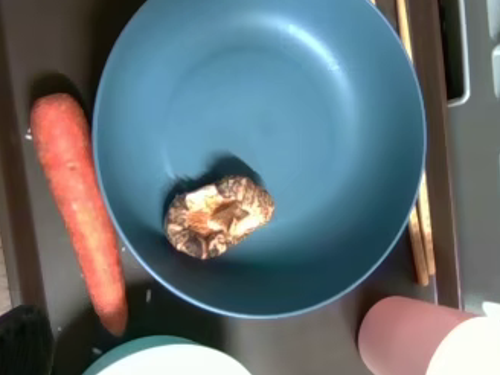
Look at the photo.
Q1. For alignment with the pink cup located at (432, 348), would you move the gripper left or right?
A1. right

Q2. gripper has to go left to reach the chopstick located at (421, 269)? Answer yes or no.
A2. no

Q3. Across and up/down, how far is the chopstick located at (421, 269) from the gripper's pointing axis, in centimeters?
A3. 10.6 cm right, 17.1 cm down

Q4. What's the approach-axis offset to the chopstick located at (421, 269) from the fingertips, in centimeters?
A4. approx. 22.6 cm

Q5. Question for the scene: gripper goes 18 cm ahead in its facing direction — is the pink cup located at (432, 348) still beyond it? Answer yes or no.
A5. no

